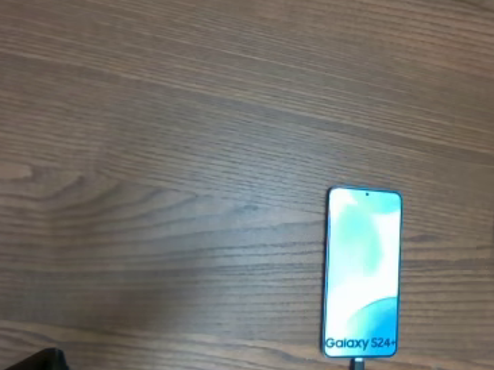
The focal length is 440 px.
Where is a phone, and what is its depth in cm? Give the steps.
Pixel: (365, 209)
Opposite edges: (359, 356), (366, 189)
Apparent size = sqrt((366 - 359)**2 + (356 - 189)**2) = 167 px
Physical size ~ 15.6 cm
Distance from the camera = focal length * physical size / apparent size = 440 * 15.6 / 167 = 41.1 cm
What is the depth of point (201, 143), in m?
0.388
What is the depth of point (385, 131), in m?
0.436
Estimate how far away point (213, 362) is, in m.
0.379
